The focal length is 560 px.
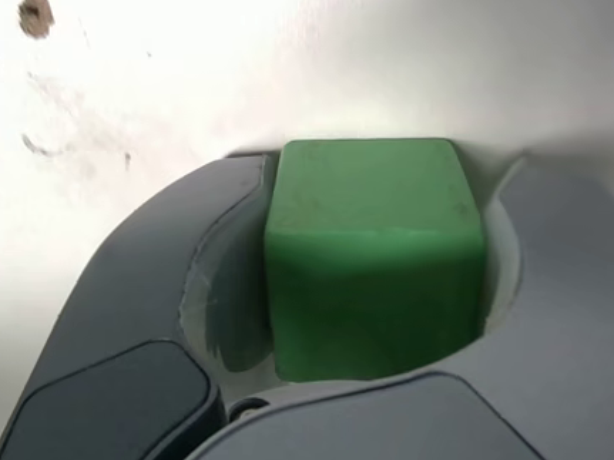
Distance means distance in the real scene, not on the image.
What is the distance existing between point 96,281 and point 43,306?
0.323 ft

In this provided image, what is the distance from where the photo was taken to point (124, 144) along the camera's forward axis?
13.7cm

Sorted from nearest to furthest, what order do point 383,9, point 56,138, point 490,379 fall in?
point 490,379
point 383,9
point 56,138

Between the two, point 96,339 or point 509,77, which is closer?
point 96,339

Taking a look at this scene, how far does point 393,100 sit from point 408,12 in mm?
20

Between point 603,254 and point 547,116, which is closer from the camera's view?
point 603,254

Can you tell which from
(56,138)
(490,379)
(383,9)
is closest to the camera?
(490,379)

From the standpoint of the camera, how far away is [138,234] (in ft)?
0.310

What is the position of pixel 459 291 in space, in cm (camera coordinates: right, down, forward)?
(2.8, 1.1, 10.4)

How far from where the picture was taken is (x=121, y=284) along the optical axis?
3.32 inches

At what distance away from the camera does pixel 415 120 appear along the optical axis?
0.131 meters

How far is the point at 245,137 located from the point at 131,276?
5.9 centimetres

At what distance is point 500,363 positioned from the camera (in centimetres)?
6.5

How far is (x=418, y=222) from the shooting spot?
0.332ft

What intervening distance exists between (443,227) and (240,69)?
0.195ft

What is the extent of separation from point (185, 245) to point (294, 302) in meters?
0.026

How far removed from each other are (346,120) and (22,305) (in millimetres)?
117

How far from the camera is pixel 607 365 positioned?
0.065m

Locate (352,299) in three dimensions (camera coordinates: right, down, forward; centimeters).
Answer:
(0.8, 1.3, 10.6)

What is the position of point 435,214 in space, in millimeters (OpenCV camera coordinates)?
(23, -3, 104)

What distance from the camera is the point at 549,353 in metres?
0.066

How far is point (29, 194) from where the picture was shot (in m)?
0.147
